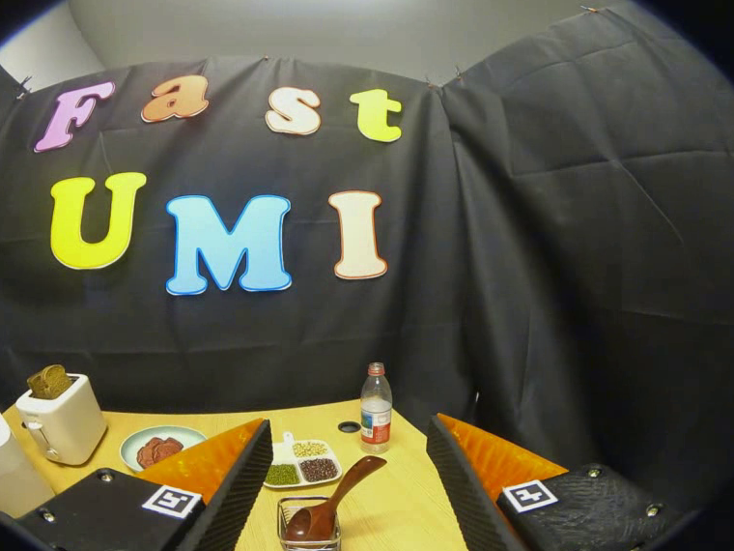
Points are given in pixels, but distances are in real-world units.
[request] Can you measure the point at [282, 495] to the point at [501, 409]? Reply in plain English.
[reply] distance from the point at [282, 495] to the point at [501, 409] is roughly 59.9 cm
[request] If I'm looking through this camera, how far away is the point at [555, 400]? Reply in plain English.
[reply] The distance between the lens and the point at [555, 400] is 62.8 cm.
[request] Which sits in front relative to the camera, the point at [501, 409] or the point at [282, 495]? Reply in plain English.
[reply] Of the point at [282, 495] and the point at [501, 409], the one nearer the lens is the point at [282, 495].
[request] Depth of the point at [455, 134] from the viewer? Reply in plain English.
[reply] The distance between the camera and the point at [455, 134] comes out to 106.1 cm.
